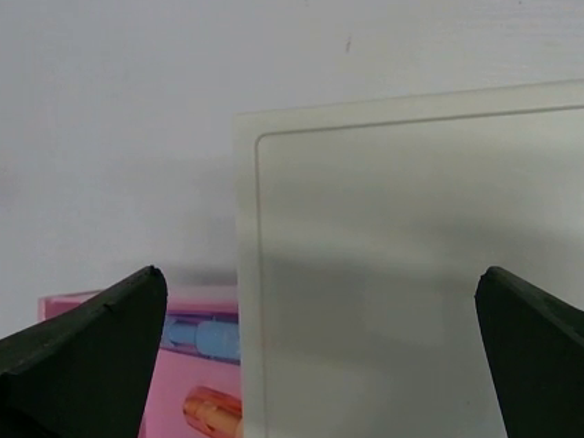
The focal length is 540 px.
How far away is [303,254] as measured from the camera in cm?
21.7

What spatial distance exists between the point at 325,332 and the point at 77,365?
127mm

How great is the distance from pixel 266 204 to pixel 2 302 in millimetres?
359

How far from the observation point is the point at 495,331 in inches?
5.18

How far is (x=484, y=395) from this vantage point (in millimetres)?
193

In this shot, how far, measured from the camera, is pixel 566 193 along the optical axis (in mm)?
182

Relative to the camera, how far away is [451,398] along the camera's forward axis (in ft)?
0.65

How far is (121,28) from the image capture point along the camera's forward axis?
0.44 m

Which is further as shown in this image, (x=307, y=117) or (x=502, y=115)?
(x=307, y=117)

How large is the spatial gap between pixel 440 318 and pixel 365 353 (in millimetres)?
32

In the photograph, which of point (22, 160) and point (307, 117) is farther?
point (22, 160)

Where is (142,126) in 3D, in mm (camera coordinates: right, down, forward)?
(-116, -73, 430)

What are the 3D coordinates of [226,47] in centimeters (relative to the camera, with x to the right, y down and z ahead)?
(-4.8, -12.8, 40.4)

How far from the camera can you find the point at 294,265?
21.9 cm

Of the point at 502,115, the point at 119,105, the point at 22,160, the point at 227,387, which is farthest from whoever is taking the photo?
the point at 22,160

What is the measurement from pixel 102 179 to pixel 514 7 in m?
0.33

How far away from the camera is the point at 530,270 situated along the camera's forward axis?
0.19m

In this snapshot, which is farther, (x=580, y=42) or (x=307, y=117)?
(x=580, y=42)

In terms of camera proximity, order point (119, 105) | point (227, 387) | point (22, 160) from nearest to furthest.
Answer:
1. point (227, 387)
2. point (119, 105)
3. point (22, 160)

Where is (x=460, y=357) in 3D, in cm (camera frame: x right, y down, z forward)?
(6.2, 5.1, 19.6)

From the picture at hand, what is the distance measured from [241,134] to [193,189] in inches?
7.75

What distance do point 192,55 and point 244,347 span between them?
0.870 feet

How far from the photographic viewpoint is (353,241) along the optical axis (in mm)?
210
